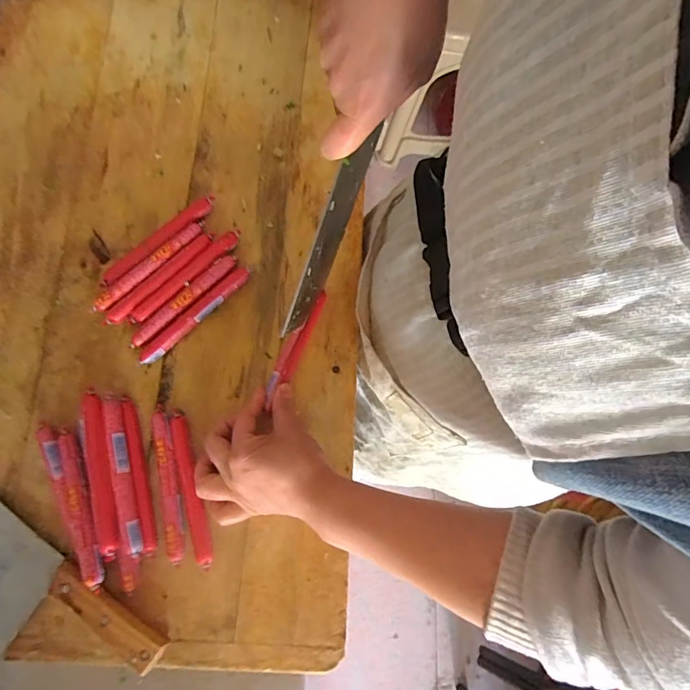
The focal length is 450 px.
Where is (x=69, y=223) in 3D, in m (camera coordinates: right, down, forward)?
(-0.298, -0.131, 0.468)

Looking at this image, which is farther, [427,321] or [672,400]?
[427,321]

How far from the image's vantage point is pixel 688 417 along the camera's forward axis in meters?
0.144

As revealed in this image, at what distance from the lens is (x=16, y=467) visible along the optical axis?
0.405 metres

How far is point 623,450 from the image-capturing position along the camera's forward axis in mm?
164

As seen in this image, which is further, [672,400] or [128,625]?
[128,625]

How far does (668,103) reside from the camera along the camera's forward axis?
126 millimetres

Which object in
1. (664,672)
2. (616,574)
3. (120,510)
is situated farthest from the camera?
(120,510)

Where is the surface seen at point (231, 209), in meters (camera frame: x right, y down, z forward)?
(-0.126, -0.149, 0.485)

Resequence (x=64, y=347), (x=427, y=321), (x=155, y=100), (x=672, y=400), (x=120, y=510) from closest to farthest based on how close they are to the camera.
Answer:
(x=672, y=400), (x=427, y=321), (x=120, y=510), (x=64, y=347), (x=155, y=100)

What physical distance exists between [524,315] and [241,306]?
34.2cm

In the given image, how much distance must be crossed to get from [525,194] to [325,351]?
0.975 ft

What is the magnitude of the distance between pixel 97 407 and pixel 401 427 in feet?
0.952

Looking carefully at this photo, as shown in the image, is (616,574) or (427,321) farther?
(427,321)

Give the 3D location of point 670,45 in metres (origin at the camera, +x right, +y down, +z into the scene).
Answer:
(0.089, -0.082, 0.127)

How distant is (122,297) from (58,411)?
0.127 metres

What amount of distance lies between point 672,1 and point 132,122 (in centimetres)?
53.9

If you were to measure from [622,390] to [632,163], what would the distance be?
72mm

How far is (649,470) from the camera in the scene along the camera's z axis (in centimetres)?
15.7

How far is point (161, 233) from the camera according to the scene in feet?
1.497

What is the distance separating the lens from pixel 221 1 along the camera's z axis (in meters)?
0.555

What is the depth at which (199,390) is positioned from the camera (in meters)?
0.437

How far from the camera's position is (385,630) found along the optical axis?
117.6 centimetres
